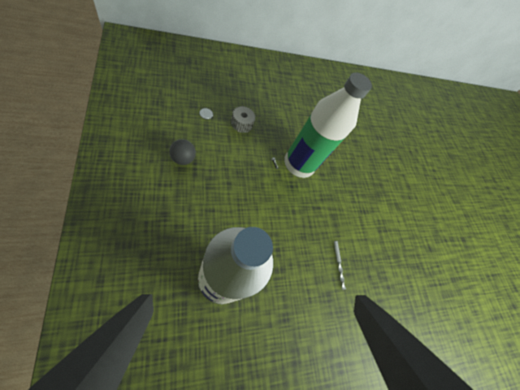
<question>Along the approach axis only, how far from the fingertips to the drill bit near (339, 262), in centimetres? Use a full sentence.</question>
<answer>Moving straight along its axis, the tool tip reaches the level of the drill bit near (339, 262) after 26cm.</answer>
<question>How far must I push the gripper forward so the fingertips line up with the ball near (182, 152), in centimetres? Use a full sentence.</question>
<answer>Only counting the approach direction, the ball near (182, 152) is forward of the fingertip plane by 28cm.</answer>
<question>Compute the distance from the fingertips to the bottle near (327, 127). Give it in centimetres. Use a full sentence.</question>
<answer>The Euclidean distance from the gripper fingertips to the bottle near (327, 127) is 28cm.</answer>
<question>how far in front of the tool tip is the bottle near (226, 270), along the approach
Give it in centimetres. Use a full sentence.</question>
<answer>The gripper's remaining advance to be level with the bottle near (226, 270) is 8cm.</answer>
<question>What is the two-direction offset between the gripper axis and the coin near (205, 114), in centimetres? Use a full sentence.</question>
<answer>To center the coin near (205, 114) on the tool axis, the gripper moves 9cm to the left and 11cm up.</answer>
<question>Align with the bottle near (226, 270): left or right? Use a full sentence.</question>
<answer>The bottle near (226, 270) lies to the gripper's left.</answer>
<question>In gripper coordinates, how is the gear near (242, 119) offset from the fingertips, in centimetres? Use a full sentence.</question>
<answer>The three-part move needed to put the fingertips on the gear near (242, 119) is 2cm to the left, 10cm up and 36cm forward.</answer>
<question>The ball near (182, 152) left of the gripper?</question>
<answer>Yes</answer>
